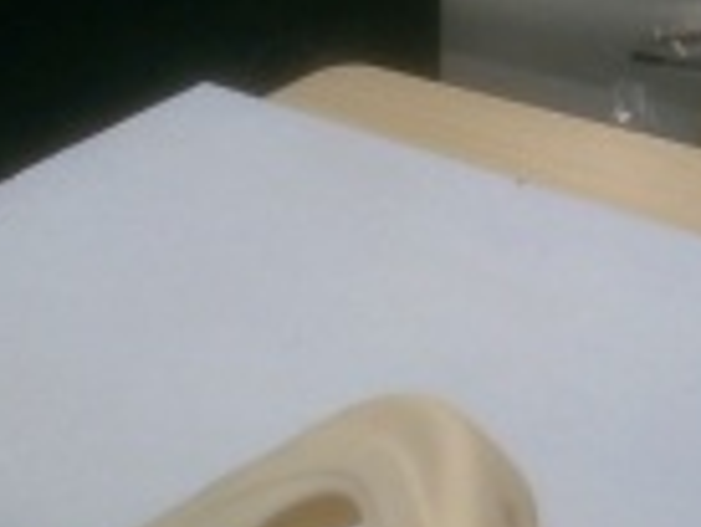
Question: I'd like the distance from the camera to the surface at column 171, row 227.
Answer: roughly 0.455 meters

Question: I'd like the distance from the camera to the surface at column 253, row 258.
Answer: roughly 0.432 meters

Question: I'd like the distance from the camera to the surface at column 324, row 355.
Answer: roughly 0.375 meters

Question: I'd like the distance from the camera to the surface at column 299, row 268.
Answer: roughly 0.423 meters

